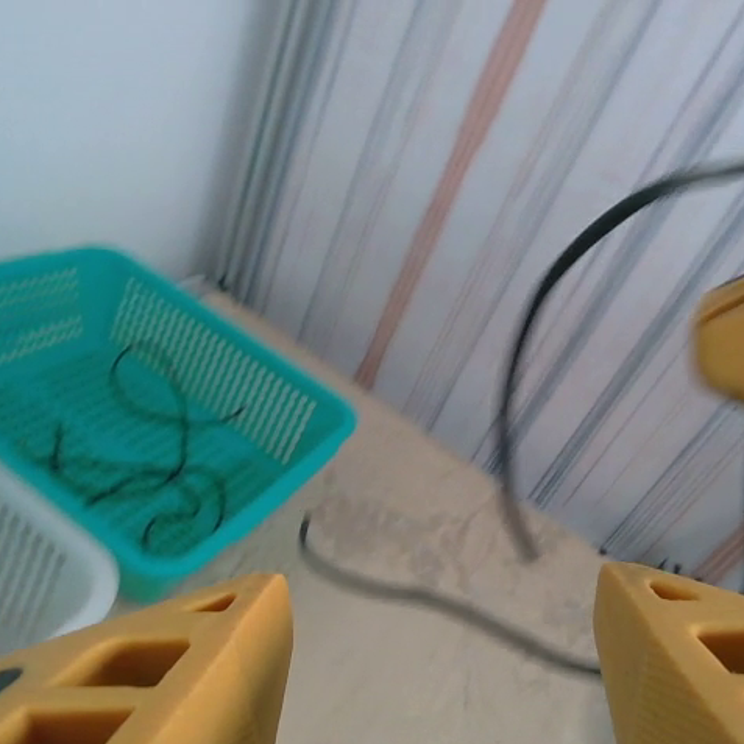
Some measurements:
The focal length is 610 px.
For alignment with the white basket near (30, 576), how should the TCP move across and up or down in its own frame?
left 10 inches, down 9 inches

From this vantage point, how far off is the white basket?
16 inches

